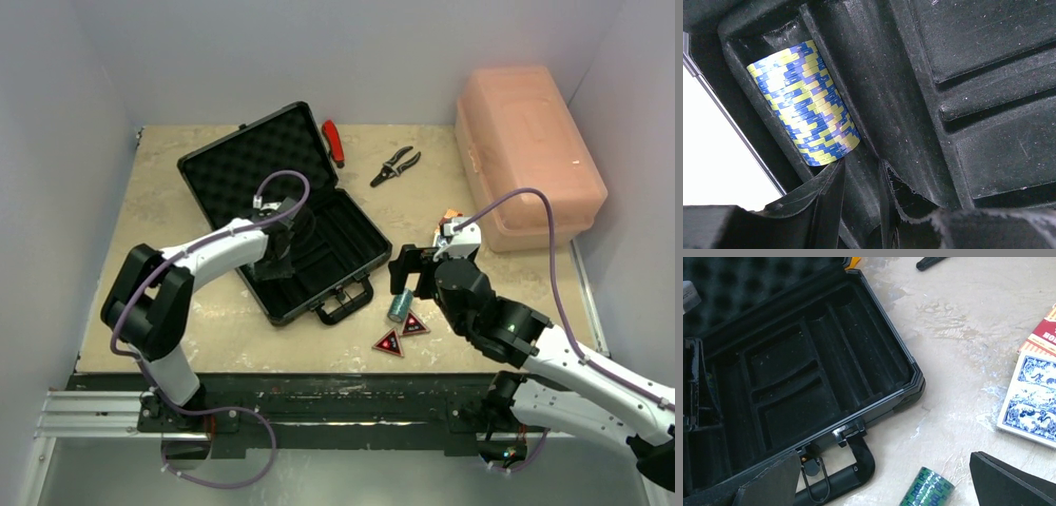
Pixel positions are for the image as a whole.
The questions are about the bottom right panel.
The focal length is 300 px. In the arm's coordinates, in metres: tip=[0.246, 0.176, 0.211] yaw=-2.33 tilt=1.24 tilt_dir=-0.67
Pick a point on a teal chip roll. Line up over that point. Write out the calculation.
Teal chip roll: pixel (920, 503)
Where the gripper would land: (928, 499)
Error right in the image ≈ -0.008 m
Error up in the image ≈ -0.003 m
Image right, in the arm's axes = (cos(yaw), sin(yaw)) = (cos(-2.33), sin(-2.33)) = (-0.688, -0.725)
Image up, in the arm's axes = (-sin(yaw), cos(yaw)) = (0.725, -0.688)
Move = error right × image right + error up × image up = -0.008 × (-0.688, -0.725) + (-0.003) × (0.725, -0.688) = (0.003, 0.008) m
New position = tip + move = (0.246, 0.176) + (0.003, 0.008) = (0.249, 0.184) m
Distance to move = √(0.003² + 0.008²) = 0.009 m
Already lined up (within 0.02 m)? 0.009 < 0.02, so yes
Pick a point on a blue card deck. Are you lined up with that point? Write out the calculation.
Blue card deck: pixel (1042, 399)
Where the gripper would land: (928, 499)
Error right in the image ≈ 0.126 m
Error up in the image ≈ 0.093 m
Image right, in the arm's axes = (cos(yaw), sin(yaw)) = (cos(-2.33), sin(-2.33)) = (-0.688, -0.725)
Image up, in the arm's axes = (-sin(yaw), cos(yaw)) = (0.725, -0.688)
Move = error right × image right + error up × image up = 0.126 × (-0.688, -0.725) + 0.093 × (0.725, -0.688) = (-0.019, -0.155) m
New position = tip + move = (0.246, 0.176) + (-0.019, -0.155) = (0.227, 0.021) m
Distance to move = √((-0.019)² + (-0.155)²) = 0.156 m
Lined up (within 0.02 m)? 0.156 ≥ 0.02, so no
